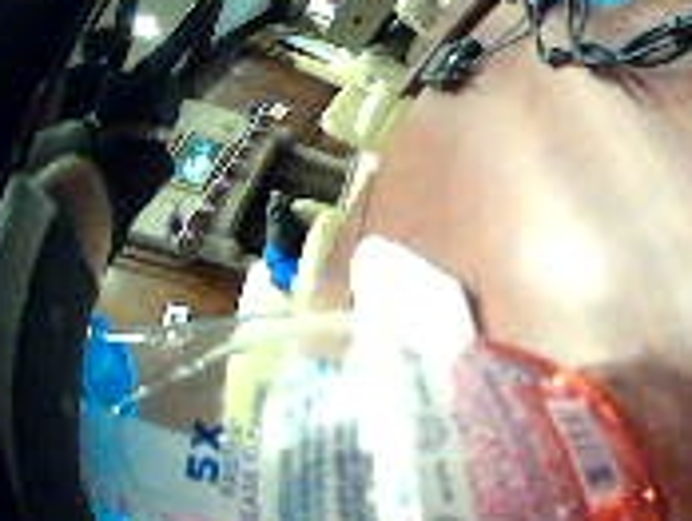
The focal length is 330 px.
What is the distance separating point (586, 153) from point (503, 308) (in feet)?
0.322

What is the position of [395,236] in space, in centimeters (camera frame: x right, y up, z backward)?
(5.4, 2.6, -36.2)

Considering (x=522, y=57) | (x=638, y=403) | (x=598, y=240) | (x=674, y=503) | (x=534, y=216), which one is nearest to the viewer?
(x=674, y=503)

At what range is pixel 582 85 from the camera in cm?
14.5

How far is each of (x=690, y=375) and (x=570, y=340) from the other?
57 millimetres

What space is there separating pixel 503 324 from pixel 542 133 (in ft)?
0.409

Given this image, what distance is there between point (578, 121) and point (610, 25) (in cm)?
8.5

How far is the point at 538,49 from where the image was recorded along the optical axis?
185mm

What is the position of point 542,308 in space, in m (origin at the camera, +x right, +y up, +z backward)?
(0.092, -0.022, -0.133)

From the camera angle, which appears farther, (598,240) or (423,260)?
(423,260)

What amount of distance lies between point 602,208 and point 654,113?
0.188 ft

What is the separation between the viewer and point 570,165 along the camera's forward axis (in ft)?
0.457

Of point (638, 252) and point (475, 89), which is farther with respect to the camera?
point (475, 89)

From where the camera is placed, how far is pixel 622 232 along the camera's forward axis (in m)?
0.098

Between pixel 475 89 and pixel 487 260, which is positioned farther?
pixel 475 89

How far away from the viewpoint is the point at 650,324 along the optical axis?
3.01 inches

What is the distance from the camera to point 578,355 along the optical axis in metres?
0.105

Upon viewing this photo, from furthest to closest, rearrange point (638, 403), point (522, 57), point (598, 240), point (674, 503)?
point (522, 57)
point (598, 240)
point (638, 403)
point (674, 503)

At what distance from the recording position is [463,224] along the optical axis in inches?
9.02

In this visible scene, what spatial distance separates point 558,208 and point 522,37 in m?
0.217

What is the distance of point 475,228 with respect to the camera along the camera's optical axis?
0.694ft

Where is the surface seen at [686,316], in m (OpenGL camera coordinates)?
(0.108, -0.017, -0.063)

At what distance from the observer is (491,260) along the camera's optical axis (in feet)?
0.605
